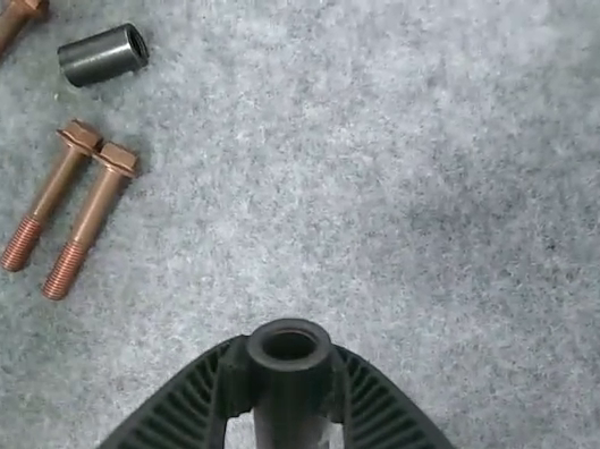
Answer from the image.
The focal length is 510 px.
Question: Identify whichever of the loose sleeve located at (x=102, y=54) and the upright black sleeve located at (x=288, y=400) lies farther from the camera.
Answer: The loose sleeve

